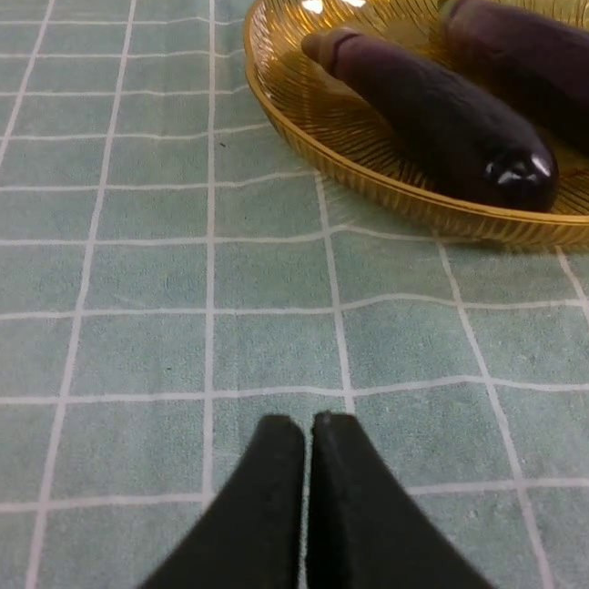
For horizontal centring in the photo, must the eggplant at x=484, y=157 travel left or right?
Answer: left
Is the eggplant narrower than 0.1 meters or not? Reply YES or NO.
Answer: YES
